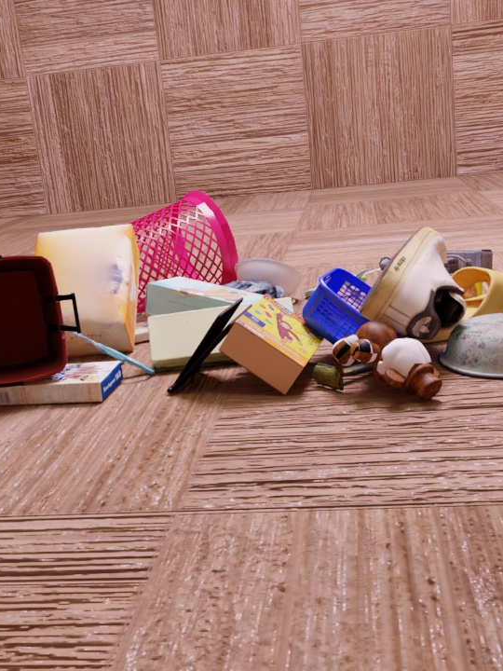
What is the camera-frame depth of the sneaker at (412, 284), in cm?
100.3
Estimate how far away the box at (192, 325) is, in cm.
107.9
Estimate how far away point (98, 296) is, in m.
1.165
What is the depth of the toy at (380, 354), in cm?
89.3
